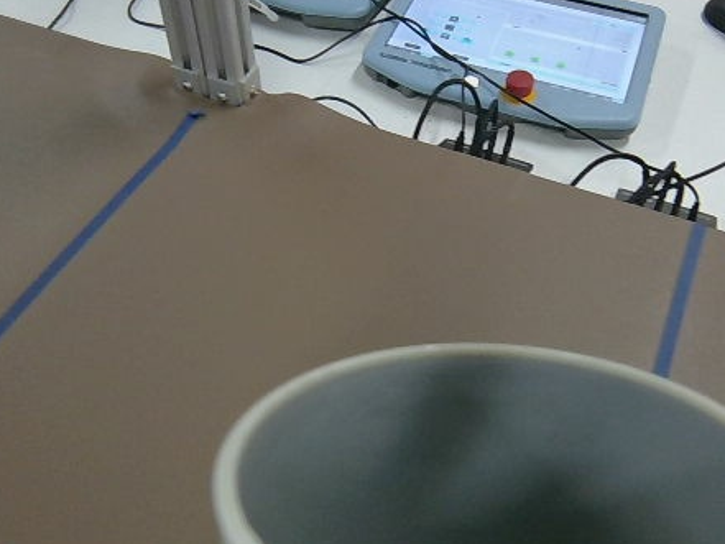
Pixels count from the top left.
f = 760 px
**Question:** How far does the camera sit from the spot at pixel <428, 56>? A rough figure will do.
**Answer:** 808 millimetres

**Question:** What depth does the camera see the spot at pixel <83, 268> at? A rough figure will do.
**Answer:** 532 millimetres

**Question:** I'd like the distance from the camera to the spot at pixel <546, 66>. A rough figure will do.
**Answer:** 798 millimetres

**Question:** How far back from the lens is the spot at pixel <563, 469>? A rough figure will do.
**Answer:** 135 millimetres

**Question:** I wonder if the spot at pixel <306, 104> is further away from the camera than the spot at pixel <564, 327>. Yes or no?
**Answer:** yes

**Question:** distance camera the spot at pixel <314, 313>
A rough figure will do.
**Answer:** 504 millimetres

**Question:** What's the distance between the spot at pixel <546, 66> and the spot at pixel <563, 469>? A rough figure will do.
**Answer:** 727 millimetres

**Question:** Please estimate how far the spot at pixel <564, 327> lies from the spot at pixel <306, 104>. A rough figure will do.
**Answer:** 289 millimetres

